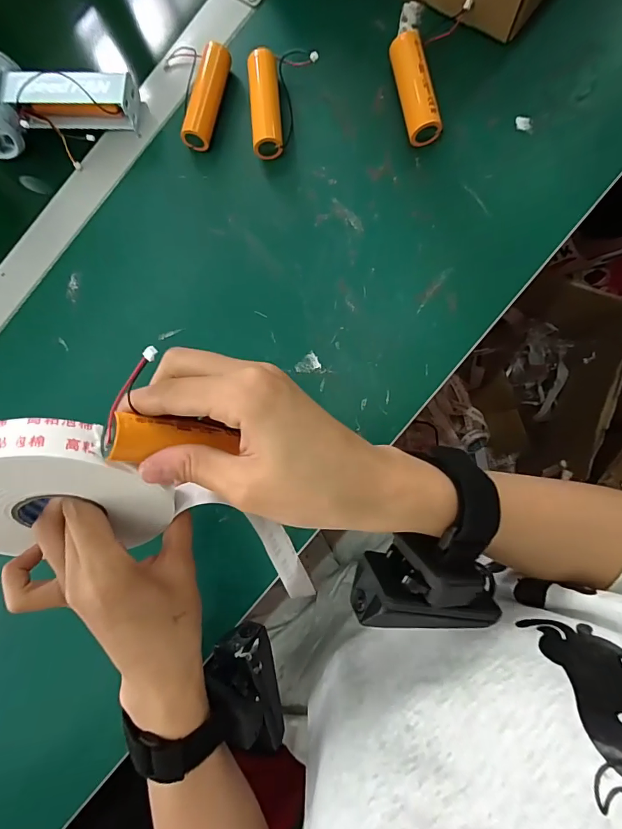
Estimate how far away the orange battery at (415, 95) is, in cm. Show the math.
Endpoints: (402, 33), (429, 145)
True size ≈ 8.1 cm
Size in the image = √((429 - 402)² + (145 - 33)²) = 115 px
Focal length ≈ 410 px
Depth = focal length · true size / size in the image = 410 · 8.1 / 115 = 28.9 cm
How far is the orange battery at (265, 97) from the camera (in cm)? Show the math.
Endpoints: (260, 47), (269, 160)
True size ≈ 8.5 cm
Size in the image = √((269 - 260)² + (160 - 47)²) = 113 px
Depth = focal length · true size / size in the image = 410 · 8.5 / 113 = 30.8 cm
